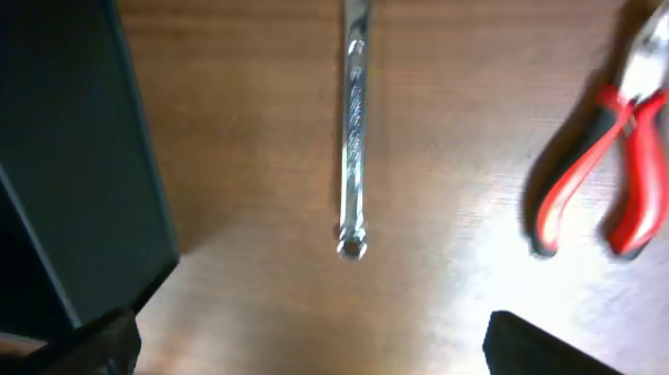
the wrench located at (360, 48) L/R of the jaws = right
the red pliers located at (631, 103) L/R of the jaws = right
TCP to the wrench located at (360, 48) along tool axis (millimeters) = 102
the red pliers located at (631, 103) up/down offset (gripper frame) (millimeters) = up 46
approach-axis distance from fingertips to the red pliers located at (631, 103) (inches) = 2.8
